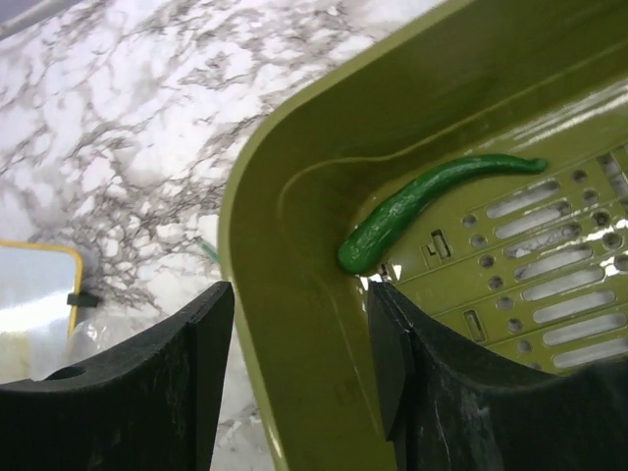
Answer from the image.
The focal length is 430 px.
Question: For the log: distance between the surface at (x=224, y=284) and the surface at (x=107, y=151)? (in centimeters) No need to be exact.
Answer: 46

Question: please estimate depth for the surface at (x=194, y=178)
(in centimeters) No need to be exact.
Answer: 46

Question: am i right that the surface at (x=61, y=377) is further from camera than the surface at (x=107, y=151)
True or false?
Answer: false

